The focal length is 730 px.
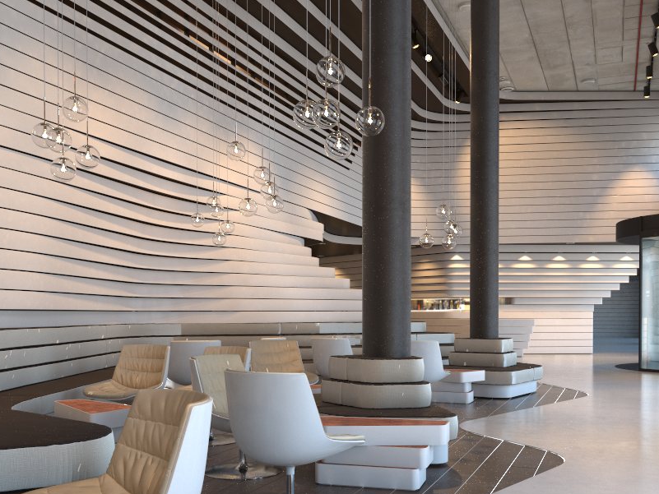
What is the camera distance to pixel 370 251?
550cm

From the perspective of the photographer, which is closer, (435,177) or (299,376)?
(299,376)

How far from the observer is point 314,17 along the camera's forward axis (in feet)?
38.0

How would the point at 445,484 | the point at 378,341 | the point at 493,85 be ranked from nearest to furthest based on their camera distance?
1. the point at 445,484
2. the point at 378,341
3. the point at 493,85

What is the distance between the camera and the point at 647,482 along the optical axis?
4.31 meters

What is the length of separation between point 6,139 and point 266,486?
13.6 feet

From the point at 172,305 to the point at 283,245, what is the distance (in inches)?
89.6

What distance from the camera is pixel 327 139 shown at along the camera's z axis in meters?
4.30

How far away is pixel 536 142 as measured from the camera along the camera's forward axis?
17.4 m

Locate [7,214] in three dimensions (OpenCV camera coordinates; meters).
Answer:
(-2.87, -0.28, 6.52)

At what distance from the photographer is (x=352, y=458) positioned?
169 inches

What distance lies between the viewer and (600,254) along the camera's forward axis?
18.0m

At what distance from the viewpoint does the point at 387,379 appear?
518cm

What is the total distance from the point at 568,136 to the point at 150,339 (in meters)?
11.7

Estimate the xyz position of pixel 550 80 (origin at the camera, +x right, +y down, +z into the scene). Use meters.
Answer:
(4.83, -3.62, 16.36)

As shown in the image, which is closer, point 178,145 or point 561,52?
point 178,145

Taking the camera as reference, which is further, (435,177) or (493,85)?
(435,177)

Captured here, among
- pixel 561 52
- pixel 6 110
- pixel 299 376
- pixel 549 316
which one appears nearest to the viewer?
pixel 299 376

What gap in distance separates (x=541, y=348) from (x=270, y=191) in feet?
44.3

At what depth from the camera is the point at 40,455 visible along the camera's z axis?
266 cm

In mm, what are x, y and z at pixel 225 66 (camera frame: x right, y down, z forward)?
(-1456, -2510, 10521)

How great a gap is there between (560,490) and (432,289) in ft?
47.3

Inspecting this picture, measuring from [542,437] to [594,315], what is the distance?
2870cm
